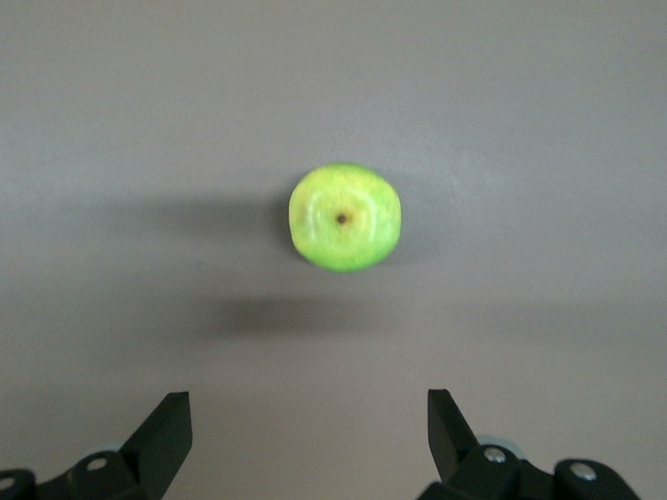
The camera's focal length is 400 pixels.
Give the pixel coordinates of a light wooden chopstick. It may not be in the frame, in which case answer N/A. N/A
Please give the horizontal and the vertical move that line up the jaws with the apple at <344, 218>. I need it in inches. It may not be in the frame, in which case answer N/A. 0.7 inches to the right, then 2.7 inches up
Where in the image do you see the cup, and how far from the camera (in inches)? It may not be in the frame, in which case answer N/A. N/A
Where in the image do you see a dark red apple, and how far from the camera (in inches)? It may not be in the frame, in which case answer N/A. N/A
